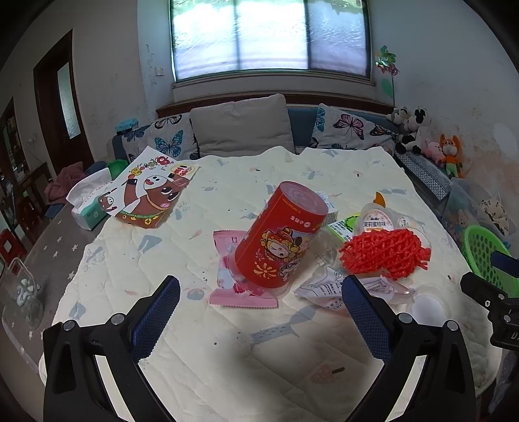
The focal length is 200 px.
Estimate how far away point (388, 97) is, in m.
1.235
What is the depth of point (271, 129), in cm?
108.7
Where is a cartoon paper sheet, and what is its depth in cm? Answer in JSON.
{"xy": [150, 185], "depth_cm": 43.5}
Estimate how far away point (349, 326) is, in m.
0.198
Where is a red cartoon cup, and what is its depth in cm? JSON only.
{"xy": [263, 261], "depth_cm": 20.4}
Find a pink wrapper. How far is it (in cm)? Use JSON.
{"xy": [229, 293], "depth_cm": 21.7}
